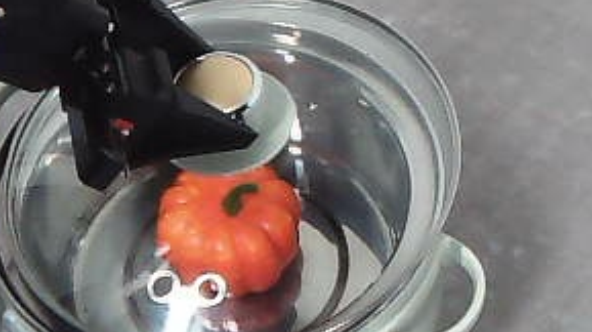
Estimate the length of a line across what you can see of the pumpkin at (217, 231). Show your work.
Physical span ≈ 7.8 cm
Opposite edges: (156, 231), (298, 231)
Apparent span = 298 − 156 = 142 px
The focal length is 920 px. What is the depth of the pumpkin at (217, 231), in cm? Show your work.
Depth = focal length × physical span / apparent span = 920 × 7.8 / 142 = 50.5 cm
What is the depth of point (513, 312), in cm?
59.7
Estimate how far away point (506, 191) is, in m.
0.656
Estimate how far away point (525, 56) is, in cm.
73.6
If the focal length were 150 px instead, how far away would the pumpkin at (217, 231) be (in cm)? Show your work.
Depth = focal length × physical span / apparent span = 150 × 7.8 / 142 = 8.2 cm
